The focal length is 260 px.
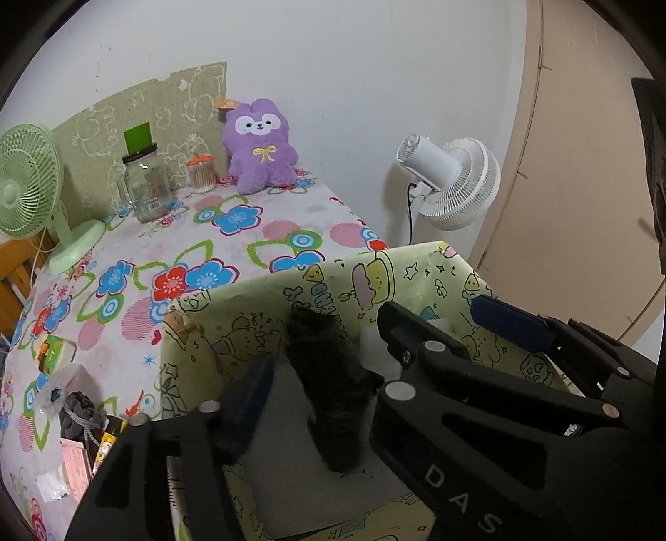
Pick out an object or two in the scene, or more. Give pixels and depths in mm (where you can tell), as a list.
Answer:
- glass jar (146,187)
- floral tablecloth (233,233): 346 mm
- green desk fan (29,187)
- purple plush bunny (260,146): 407 mm
- cotton-swab cup (202,171): 422 mm
- yellow-green cartoon-print box (267,316): 153 mm

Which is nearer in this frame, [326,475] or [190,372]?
[190,372]

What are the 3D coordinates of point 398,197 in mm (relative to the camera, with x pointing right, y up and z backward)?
(213, 315, -804)

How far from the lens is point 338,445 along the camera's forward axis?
121 mm

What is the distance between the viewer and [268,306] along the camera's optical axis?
0.487ft

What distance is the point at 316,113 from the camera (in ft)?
1.679

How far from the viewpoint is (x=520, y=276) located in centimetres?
91.6

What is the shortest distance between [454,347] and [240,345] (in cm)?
13.6

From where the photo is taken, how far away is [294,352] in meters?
0.151

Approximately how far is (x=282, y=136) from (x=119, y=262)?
0.376m

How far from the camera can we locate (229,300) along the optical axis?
136 millimetres

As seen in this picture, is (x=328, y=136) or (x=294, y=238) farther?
(x=328, y=136)

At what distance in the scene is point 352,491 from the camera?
0.438 feet

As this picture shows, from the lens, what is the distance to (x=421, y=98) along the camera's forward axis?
0.565 meters

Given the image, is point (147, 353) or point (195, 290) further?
point (195, 290)

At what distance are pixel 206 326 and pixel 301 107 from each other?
22.44 inches

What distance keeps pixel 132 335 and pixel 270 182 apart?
359 millimetres

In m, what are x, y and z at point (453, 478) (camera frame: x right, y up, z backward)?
(0.023, -0.036, -0.036)
